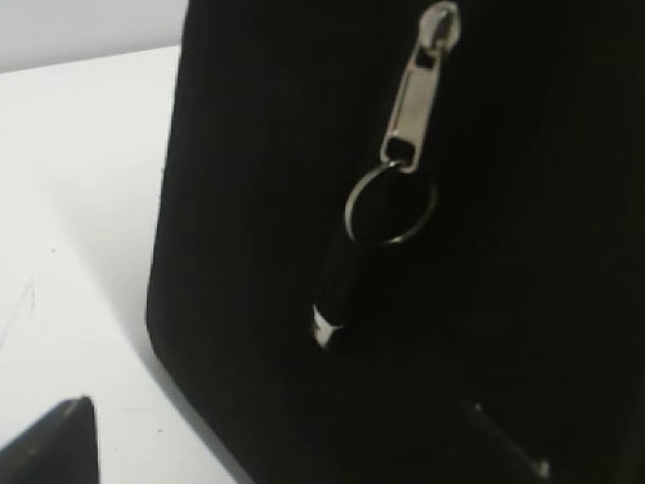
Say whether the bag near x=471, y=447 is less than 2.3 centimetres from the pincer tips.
No.
